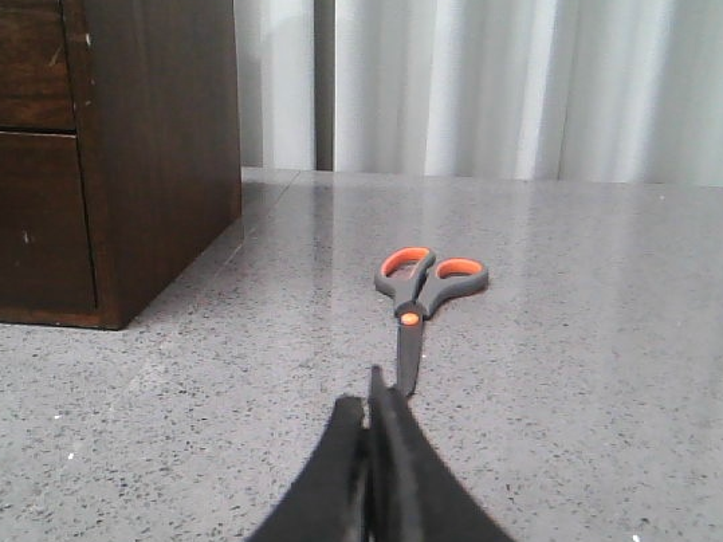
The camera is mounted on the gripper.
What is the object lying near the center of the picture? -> It is a pair of scissors.
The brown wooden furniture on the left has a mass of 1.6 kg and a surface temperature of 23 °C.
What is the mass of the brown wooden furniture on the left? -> The brown wooden furniture has a mass of 1.6 kg.
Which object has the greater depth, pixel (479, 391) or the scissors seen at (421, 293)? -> scissors seen at (421, 293)
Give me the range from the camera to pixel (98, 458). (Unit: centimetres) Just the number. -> 28.0
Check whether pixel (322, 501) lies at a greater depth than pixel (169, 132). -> Nope
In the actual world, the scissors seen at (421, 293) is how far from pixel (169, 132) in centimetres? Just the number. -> 19.7
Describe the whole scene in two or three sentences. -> A pair of scissors with grey and orange handles lies on a speckled grey surface, with its blades pointing toward the dark gripper at the bottom edge. A dark brown wooden piece of furniture stands on the left. Pale vertical folds, like a curtain, run along the background.
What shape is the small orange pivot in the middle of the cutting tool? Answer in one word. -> Round
